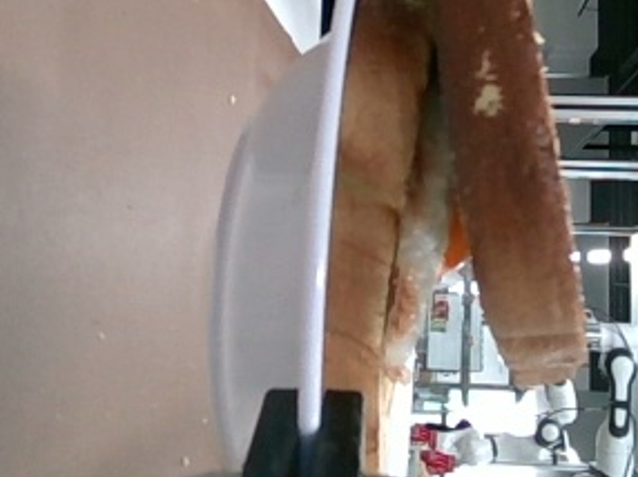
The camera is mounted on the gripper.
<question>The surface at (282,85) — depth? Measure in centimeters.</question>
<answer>Around 18.6 cm.</answer>
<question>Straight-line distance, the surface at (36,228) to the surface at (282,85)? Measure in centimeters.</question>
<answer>Around 34.1 cm.</answer>
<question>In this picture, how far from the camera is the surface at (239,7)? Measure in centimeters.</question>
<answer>It's 91.2 cm away.</answer>
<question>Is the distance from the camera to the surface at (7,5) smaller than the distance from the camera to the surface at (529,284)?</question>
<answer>No.</answer>
